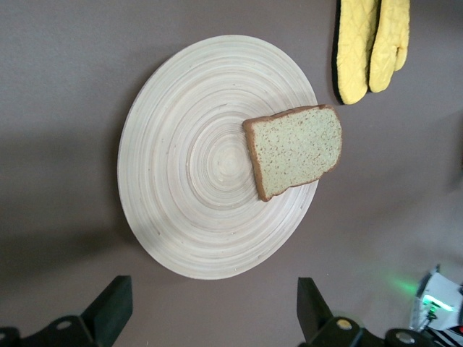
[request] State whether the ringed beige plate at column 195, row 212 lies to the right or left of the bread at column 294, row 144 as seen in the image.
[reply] Left
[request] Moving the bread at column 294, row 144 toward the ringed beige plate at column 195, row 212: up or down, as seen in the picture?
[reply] Down
